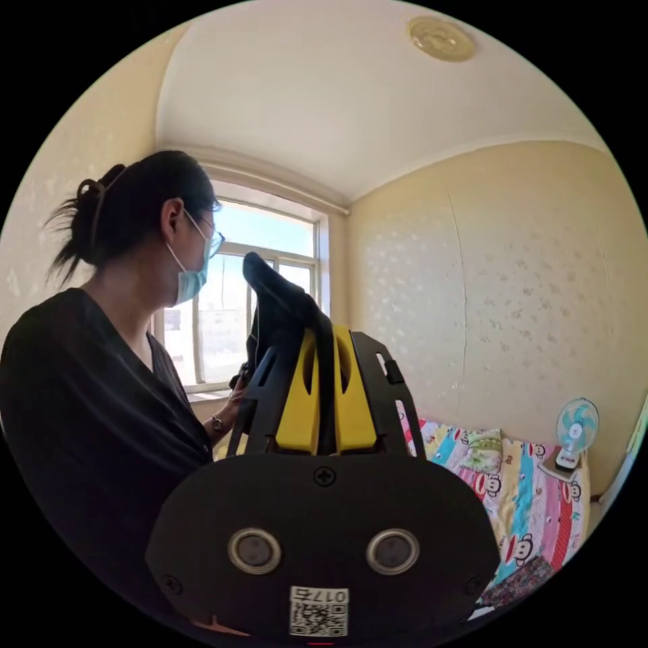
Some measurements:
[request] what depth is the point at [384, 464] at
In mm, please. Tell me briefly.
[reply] Seen from the camera, the point at [384, 464] lies at a depth of 46 mm.
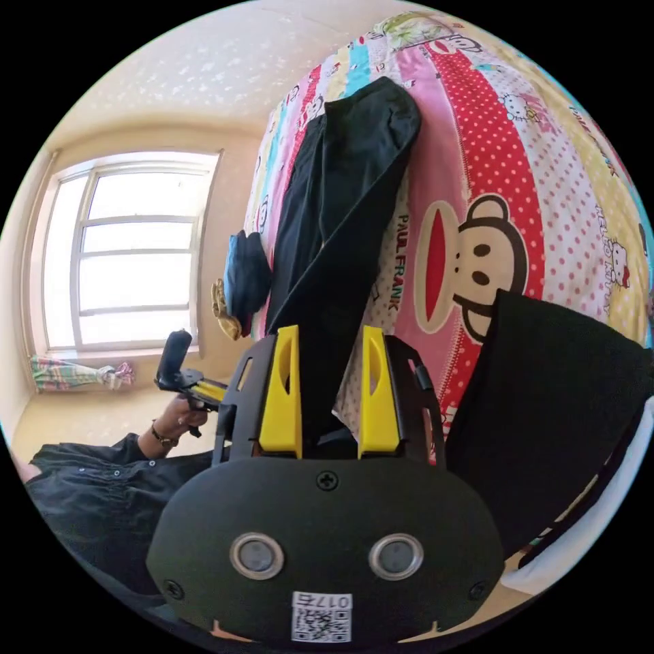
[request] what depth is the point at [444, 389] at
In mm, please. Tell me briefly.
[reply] Seen from the camera, the point at [444, 389] lies at a depth of 225 mm.
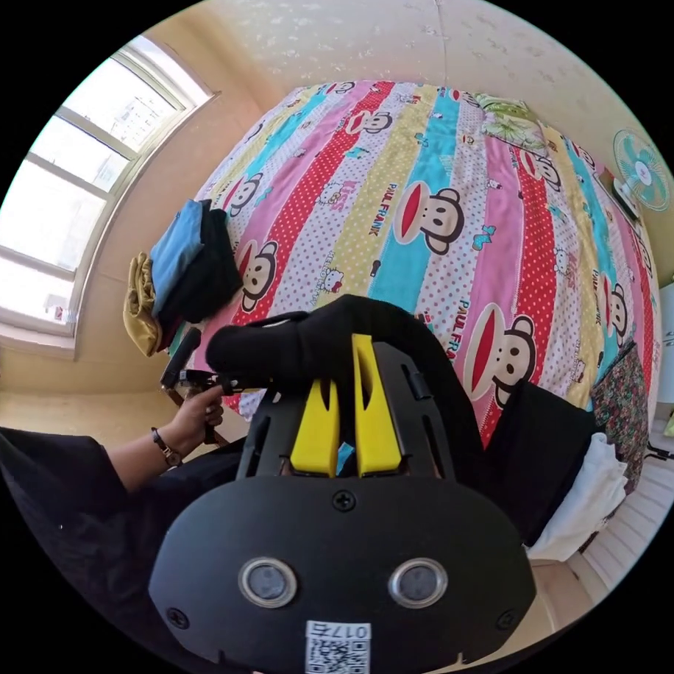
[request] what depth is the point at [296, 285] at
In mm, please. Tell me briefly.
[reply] Seen from the camera, the point at [296, 285] lies at a depth of 467 mm.
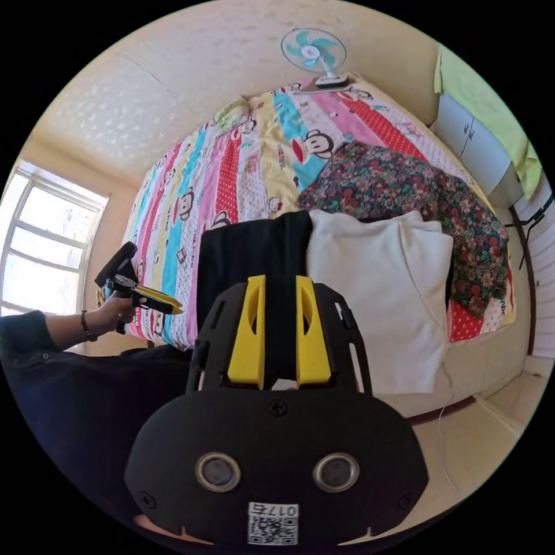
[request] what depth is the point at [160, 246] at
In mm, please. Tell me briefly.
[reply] Seen from the camera, the point at [160, 246] lies at a depth of 691 mm.
